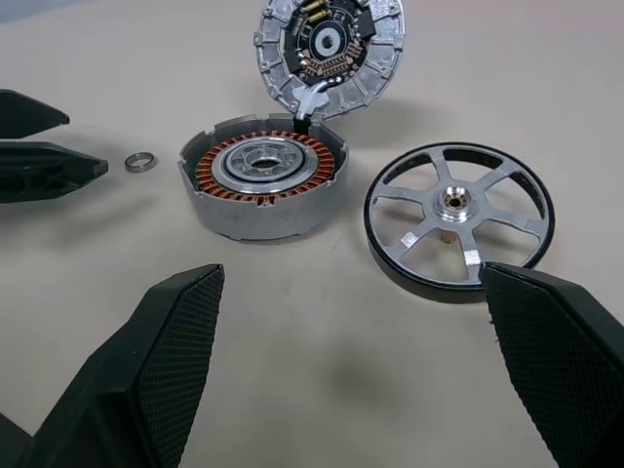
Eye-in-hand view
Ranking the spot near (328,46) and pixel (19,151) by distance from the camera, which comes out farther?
Probably the spot near (328,46).

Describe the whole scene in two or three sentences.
Parts of what looks like an electric motor are laid out on a pale, plain surface, including a round grey base with copper-coloured windings, an upright round piece carrying a circuit board, a spoked part with a black rim and a small metal ring. Dark gripper fingers with textured inner faces reach in from the lower left and lower right. Another dark, pointed pair of jaws comes in from the left, near the small ring.

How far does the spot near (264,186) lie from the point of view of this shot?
Maybe 0.197 m.

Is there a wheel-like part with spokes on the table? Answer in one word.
Yes

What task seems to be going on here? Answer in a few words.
Assembling or disassembling an electric motor

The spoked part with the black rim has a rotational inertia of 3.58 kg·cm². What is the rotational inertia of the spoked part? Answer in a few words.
3.58 kg·cm²

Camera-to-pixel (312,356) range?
Depth: 0.151 m.

